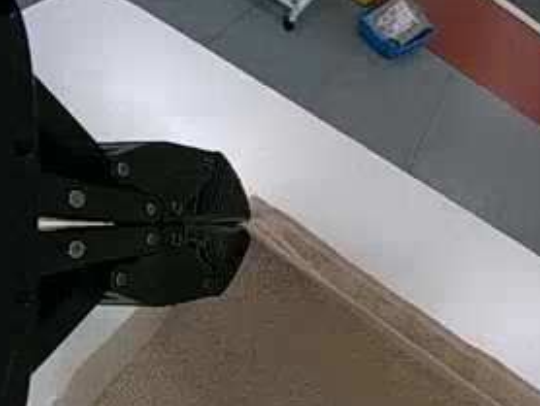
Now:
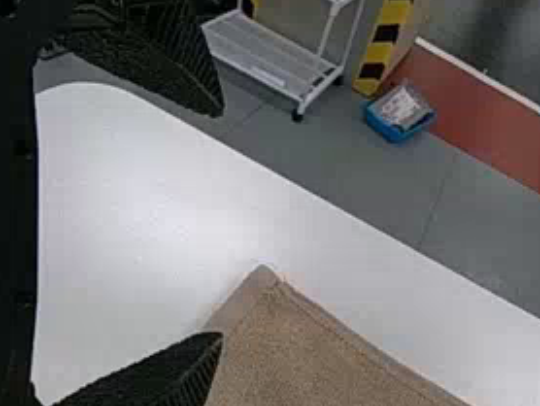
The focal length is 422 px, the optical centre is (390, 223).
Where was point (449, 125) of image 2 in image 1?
[448, 42]
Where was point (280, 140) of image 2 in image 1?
[271, 50]
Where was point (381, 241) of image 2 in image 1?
[375, 163]
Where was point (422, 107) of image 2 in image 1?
[421, 21]
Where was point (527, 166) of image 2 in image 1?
[522, 90]
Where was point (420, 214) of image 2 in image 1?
[411, 135]
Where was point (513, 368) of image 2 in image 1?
[484, 278]
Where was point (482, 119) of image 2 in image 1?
[482, 37]
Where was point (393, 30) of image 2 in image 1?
out of view
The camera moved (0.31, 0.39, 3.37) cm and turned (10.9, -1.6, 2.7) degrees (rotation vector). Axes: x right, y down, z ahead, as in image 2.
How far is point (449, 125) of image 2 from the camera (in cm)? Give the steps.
Same point in image 1: (448, 42)
Lens distortion: small
Without the rotation = (448, 42) rotated by (-10.9, 1.6, -2.7) degrees = (450, 128)
Disparity in y = 128 − 125 = 3 px, too small to triangulate
Estimated depth ≈ 213.9 cm
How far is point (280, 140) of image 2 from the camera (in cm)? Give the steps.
Same point in image 1: (271, 50)
Lens distortion: small
Without the rotation = (271, 50) rotated by (-10.9, 1.6, -2.7) degrees = (284, 144)
Disparity in x = 284 − 280 = 4 px, too small to triangulate
Estimated depth ≈ 158.9 cm
